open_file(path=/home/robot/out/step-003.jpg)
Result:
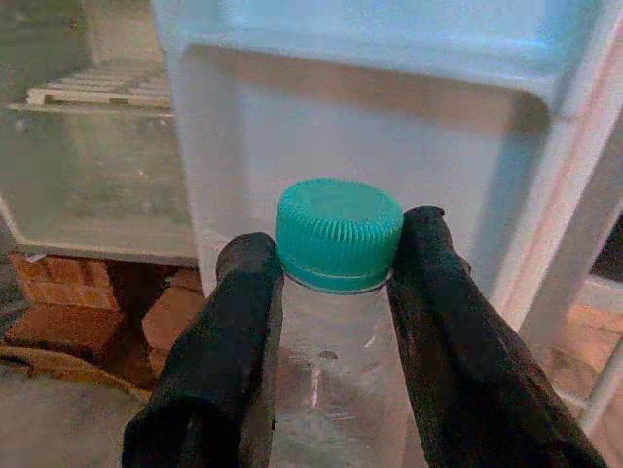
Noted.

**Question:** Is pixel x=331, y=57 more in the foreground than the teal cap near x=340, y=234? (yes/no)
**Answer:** No.

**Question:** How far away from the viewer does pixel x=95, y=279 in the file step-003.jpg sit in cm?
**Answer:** 75.4

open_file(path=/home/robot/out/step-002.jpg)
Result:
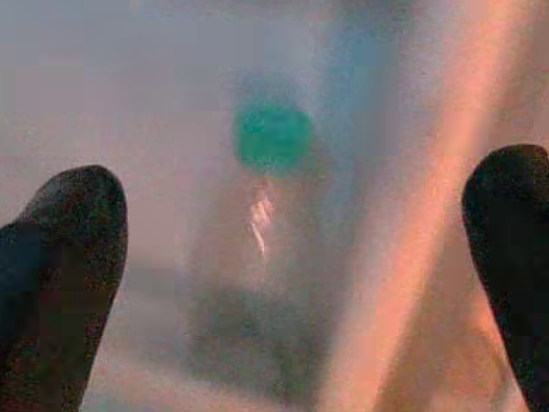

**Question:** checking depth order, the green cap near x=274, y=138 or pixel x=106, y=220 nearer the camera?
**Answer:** pixel x=106, y=220

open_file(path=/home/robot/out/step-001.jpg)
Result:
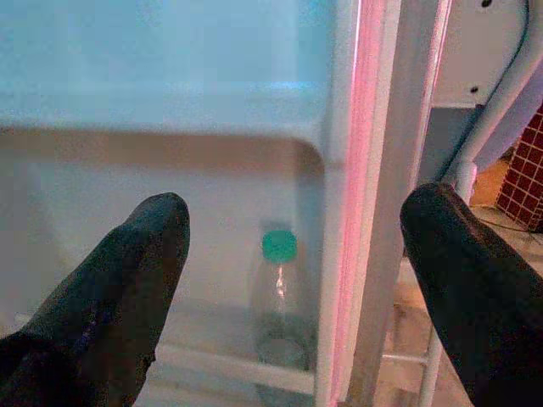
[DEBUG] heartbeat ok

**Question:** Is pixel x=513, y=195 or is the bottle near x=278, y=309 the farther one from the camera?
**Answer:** pixel x=513, y=195

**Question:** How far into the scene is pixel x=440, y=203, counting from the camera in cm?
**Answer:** 8.7

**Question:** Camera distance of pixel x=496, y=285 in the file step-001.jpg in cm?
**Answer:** 6.4

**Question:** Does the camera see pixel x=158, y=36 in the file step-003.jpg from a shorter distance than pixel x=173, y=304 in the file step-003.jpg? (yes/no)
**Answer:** Yes.

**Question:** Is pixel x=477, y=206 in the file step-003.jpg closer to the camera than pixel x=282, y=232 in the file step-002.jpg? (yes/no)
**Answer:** No.

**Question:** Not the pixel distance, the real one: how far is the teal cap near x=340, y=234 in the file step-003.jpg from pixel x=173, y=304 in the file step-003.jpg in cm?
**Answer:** 62.9

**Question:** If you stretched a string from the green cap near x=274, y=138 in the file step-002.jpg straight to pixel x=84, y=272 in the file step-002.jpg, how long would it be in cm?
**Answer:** 14.6

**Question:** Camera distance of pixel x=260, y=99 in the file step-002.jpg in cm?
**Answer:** 21.2

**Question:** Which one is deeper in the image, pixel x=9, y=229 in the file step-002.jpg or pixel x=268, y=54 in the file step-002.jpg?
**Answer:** pixel x=268, y=54 in the file step-002.jpg

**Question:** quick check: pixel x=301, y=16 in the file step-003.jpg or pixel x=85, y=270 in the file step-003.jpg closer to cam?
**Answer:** pixel x=301, y=16 in the file step-003.jpg

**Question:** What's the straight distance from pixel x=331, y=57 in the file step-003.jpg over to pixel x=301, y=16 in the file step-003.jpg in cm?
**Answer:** 7.9

